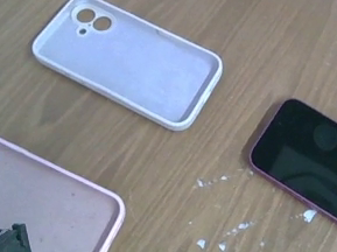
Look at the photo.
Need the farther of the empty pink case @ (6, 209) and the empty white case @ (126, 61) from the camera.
The empty white case
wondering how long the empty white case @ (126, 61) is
0.155 metres
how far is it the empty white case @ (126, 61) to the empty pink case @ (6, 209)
0.146 metres
